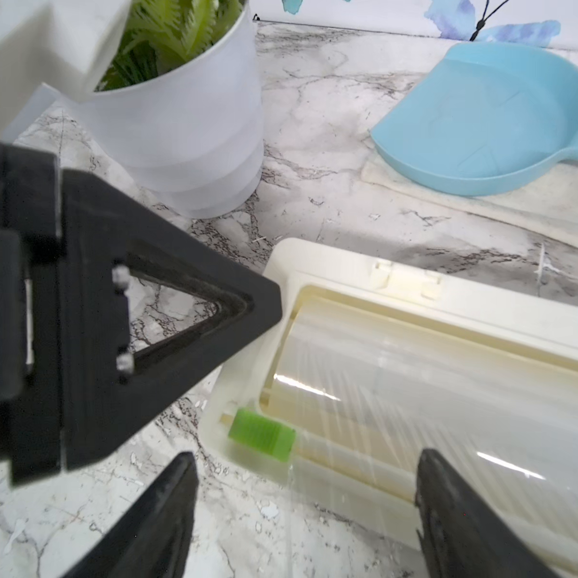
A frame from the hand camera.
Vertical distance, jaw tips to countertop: 92 millimeters
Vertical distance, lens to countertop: 199 millimeters
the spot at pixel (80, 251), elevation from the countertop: 142 millimeters
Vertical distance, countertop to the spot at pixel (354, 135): 0 millimeters
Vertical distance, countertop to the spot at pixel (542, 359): 67 millimeters
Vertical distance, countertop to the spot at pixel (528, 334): 72 millimeters
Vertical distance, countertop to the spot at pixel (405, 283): 74 millimeters
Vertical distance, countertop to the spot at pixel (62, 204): 147 millimeters
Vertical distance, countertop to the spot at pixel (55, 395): 132 millimeters
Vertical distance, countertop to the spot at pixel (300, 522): 0 millimeters
